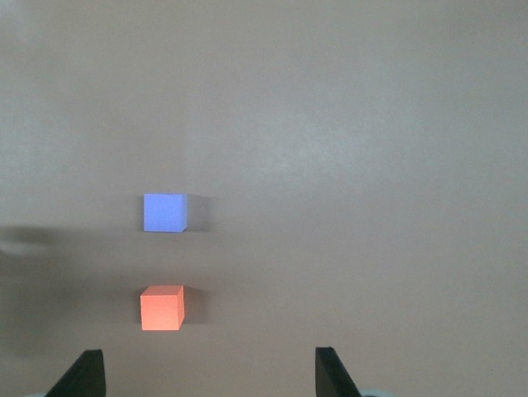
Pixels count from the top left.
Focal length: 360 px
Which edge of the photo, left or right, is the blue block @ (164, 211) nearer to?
left
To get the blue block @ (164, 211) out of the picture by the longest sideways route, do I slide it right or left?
right
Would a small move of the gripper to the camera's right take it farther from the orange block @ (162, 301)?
yes
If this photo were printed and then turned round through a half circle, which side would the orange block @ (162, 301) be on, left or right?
right
